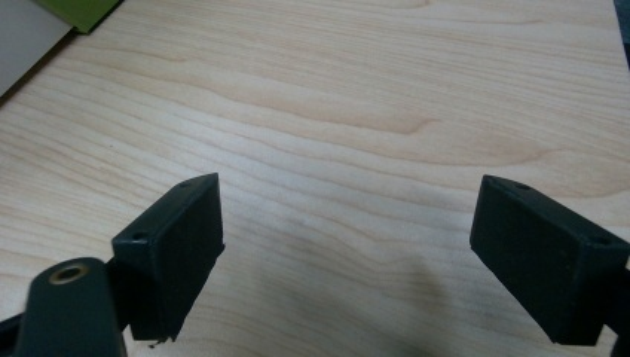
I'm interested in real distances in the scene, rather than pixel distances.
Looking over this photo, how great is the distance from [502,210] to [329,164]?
2.90 inches

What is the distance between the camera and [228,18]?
0.195m

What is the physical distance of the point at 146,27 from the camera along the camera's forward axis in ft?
0.631

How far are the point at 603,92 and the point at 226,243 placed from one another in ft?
0.628

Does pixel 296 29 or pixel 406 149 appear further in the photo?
pixel 296 29

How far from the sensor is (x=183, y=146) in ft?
0.480

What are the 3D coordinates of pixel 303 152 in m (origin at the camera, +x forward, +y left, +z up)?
(0.143, 0.005, 0.011)

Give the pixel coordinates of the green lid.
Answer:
(82, 12)

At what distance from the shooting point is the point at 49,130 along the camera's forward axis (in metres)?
0.152

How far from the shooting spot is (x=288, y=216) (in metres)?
0.128

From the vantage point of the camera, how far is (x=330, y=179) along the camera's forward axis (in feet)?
0.447

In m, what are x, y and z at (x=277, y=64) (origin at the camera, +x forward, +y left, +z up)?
(0.173, 0.020, 0.061)

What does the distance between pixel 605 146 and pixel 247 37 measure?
185 mm

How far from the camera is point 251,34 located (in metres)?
0.187

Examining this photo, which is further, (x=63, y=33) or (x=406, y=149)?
(x=63, y=33)

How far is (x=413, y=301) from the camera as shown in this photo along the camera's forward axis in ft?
0.363

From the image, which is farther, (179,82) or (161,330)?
(179,82)
